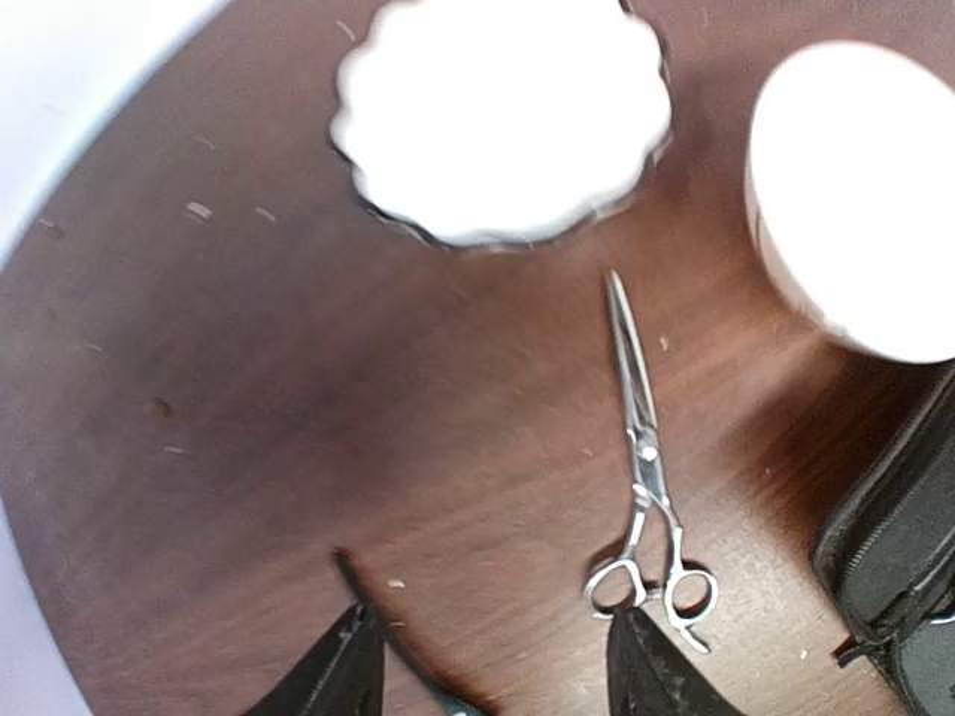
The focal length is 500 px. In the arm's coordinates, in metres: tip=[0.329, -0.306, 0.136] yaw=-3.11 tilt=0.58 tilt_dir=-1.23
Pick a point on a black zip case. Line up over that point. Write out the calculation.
Black zip case: pixel (884, 552)
Going straight down, the gripper lands at: (547, 531)
Error right in the image ~ 0.138 m
Error up in the image ~ -0.008 m
Image right, in the arm's axes = (cos(yaw), sin(yaw)) = (cos(-3.11), sin(-3.11)) = (-1.000, -0.032)
Image up, in the arm's axes = (-sin(yaw), cos(yaw)) = (0.032, -1.000)
Move = error right * image right + error up * image up = 0.138 * (-1.000, -0.032) + (-0.008) * (0.032, -1.000) = (-0.138, 0.004) m
New position = tip + move = (0.329, -0.306) + (-0.138, 0.004) = (0.191, -0.302) m
Distance to move = sqrt((-0.138)**2 + 0.004**2) = 0.138 m
Lined up to begin with (within 0.02 m)? 0.138 >= 0.02, so no
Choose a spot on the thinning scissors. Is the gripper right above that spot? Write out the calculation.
Thinning scissors: pixel (648, 476)
Going straight down, the gripper lands at: (547, 531)
Error right in the image ~ 0.043 m
Error up in the image ~ 0.024 m
Image right, in the arm's axes = (cos(yaw), sin(yaw)) = (cos(-3.11), sin(-3.11)) = (-1.000, -0.032)
Image up, in the arm's axes = (-sin(yaw), cos(yaw)) = (0.032, -1.000)
Move = error right * image right + error up * image up = 0.043 * (-1.000, -0.032) + 0.024 * (0.032, -1.000) = (-0.042, -0.025) m
New position = tip + move = (0.329, -0.306) + (-0.042, -0.025) = (0.287, -0.331) m
Distance to move = sqrt((-0.042)**2 + (-0.025)**2) = 0.049 m
Lined up (within 0.02 m)? 0.049 >= 0.02, so no
